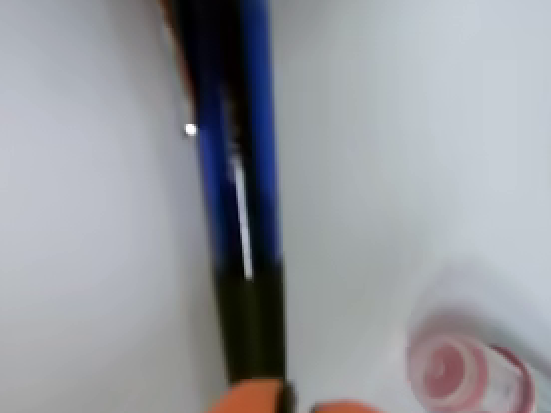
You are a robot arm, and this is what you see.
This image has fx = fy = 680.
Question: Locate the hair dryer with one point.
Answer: Hair dryer not found.

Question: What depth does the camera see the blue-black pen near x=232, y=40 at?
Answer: 83 millimeters.

